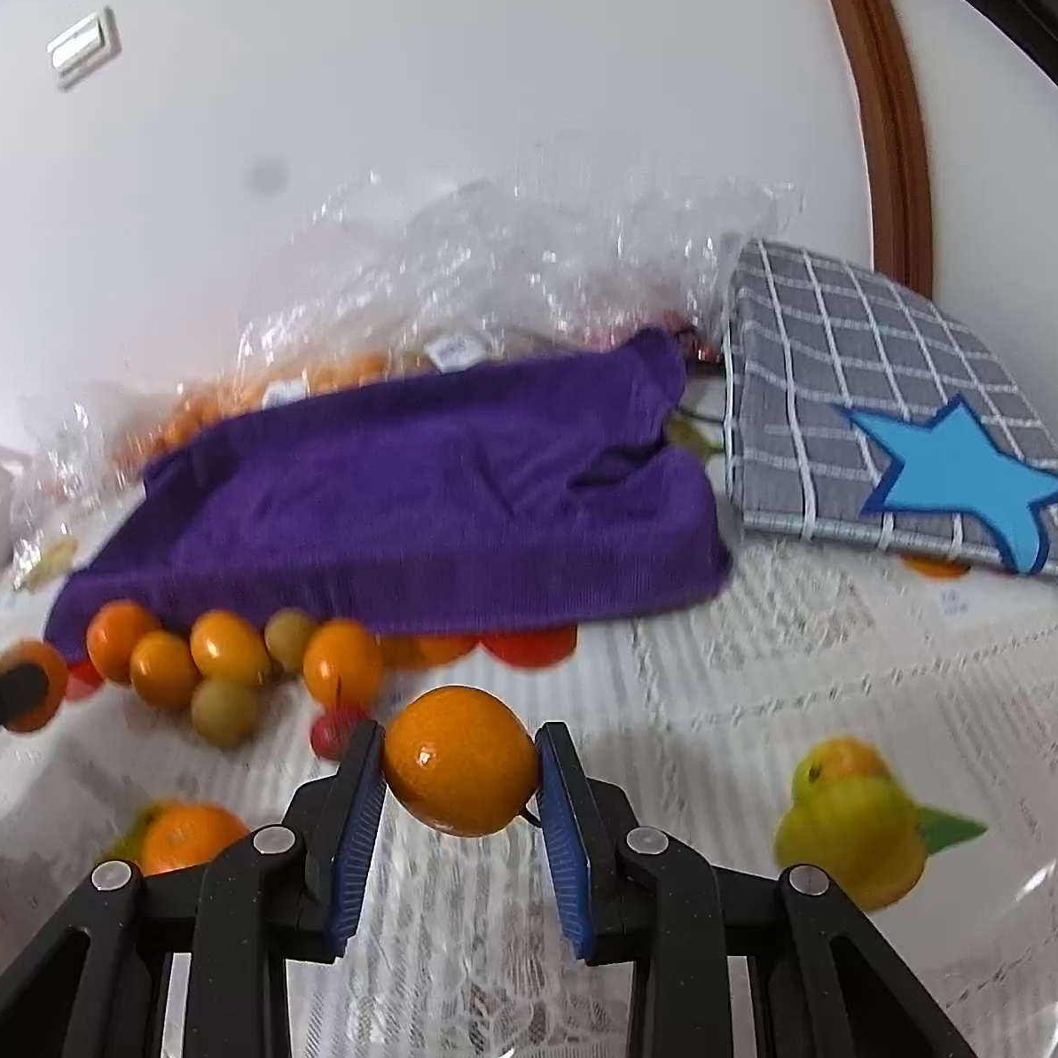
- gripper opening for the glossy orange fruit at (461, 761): 1.2 in
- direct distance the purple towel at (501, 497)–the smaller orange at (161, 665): 7.3 in
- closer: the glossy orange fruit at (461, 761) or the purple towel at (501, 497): the glossy orange fruit
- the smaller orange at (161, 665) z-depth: 8.5 in
